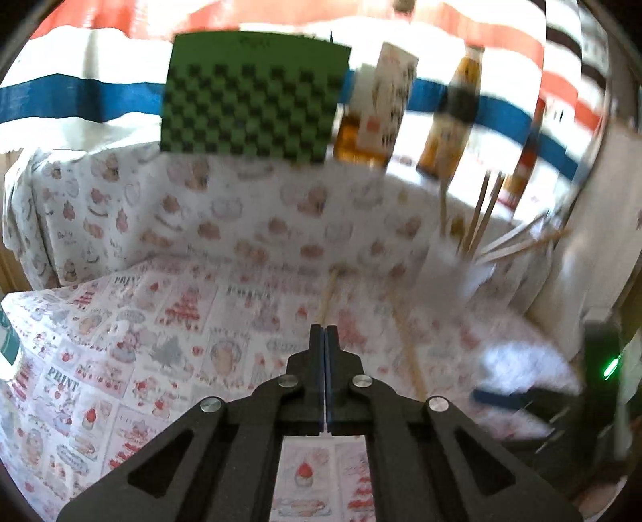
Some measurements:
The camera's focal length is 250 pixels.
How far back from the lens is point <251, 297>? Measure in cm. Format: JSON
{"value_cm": 26.9}

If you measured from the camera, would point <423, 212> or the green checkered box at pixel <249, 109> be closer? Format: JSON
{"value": "green checkered box at pixel <249, 109>"}

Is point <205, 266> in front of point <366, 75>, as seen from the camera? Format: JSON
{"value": false}

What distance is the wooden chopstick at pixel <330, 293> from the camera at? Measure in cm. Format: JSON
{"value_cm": 30.4}

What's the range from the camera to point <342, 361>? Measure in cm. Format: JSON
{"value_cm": 9.3}

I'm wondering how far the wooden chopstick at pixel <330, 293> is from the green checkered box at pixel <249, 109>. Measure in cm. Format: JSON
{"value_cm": 22.7}

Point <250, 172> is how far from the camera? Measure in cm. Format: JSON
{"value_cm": 23.8}

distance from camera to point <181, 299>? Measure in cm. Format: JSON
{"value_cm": 23.8}

